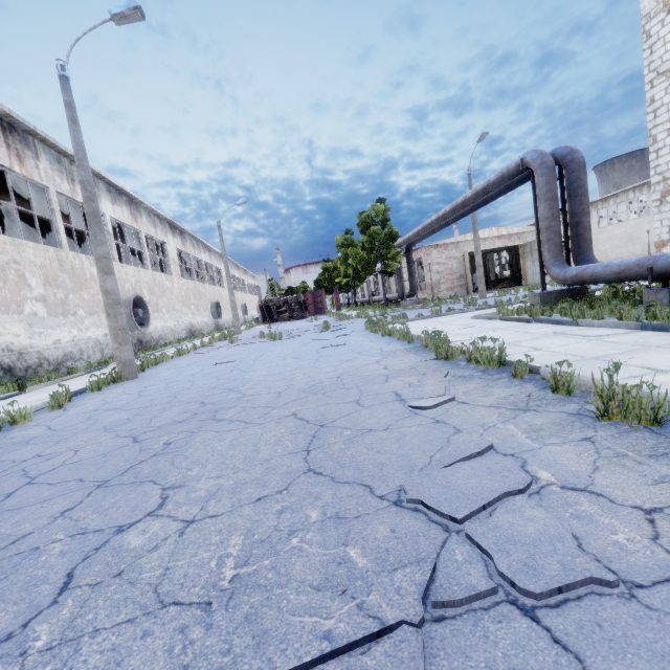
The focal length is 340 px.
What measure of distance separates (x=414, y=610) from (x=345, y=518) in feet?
2.48

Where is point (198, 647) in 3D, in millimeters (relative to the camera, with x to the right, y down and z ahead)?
(-560, 1280, 1372)

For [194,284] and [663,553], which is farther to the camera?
[194,284]

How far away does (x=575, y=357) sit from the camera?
4945 millimetres

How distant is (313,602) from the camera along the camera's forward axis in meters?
1.50

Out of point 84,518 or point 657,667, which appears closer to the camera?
point 657,667

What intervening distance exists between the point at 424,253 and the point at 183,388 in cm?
2662

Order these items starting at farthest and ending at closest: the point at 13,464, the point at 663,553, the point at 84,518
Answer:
the point at 13,464 → the point at 84,518 → the point at 663,553

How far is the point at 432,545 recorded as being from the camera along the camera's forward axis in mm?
1767

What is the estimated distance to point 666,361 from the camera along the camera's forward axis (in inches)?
162

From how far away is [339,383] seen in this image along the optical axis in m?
5.57

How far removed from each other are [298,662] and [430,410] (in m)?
2.75

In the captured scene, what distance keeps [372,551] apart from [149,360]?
490 inches

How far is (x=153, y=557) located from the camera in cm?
201

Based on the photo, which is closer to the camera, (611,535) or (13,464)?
(611,535)

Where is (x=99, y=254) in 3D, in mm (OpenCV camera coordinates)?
(-6692, -2280, 9539)

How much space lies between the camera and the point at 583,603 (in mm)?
1346

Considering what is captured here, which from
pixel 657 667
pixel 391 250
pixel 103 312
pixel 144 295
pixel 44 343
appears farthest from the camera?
pixel 391 250

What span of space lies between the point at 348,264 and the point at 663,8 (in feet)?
109

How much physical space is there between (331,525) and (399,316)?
13.2 meters

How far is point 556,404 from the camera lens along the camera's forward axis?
335cm

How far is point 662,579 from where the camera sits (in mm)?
1395

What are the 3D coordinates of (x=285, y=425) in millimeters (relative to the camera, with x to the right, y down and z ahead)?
(-587, 1070, 3957)
